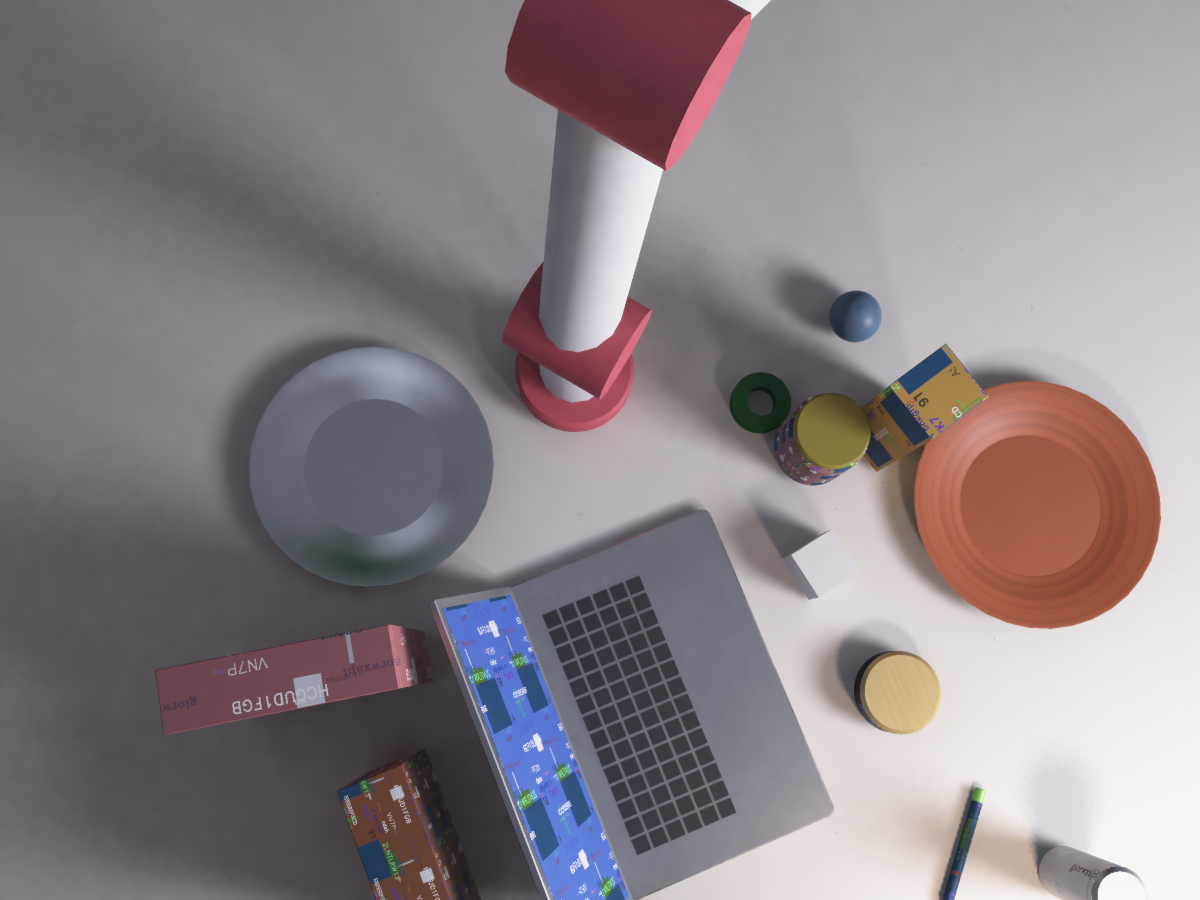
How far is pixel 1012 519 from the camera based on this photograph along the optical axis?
1316 mm

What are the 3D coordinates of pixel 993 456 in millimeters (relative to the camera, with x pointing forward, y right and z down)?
(1327, 433, 7)

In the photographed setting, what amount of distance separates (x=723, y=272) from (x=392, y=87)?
43.4 cm

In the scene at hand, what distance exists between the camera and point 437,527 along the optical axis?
1.287m

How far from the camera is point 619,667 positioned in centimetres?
126.7

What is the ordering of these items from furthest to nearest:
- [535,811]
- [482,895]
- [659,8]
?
[482,895]
[535,811]
[659,8]

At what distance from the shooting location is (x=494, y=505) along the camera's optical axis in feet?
4.277

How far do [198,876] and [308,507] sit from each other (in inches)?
15.37

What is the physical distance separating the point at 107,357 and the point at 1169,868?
1.257 metres

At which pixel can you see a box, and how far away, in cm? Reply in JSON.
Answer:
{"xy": [919, 407], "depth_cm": 113.3}

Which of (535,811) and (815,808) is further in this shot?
(815,808)

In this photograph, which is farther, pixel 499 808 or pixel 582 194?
pixel 499 808

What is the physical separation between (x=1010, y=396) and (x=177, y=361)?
0.913 m

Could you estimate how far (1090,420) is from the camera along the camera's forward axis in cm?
132.5

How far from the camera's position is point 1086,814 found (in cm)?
126.9

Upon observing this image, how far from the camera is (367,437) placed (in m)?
1.307

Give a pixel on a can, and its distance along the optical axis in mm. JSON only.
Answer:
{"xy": [897, 692], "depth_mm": 1250}

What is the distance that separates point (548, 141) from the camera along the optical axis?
1.376 meters

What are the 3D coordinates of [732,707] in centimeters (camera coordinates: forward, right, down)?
(126.4, 13.9, 27.0)
